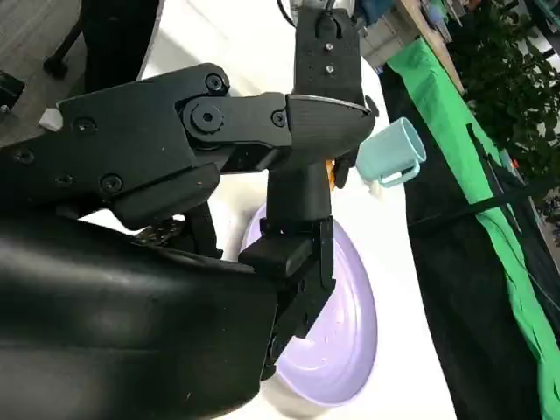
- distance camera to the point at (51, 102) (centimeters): 78.8
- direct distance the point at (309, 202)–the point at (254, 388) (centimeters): 6.9
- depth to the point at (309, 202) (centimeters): 12.4
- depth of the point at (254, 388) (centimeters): 7.0
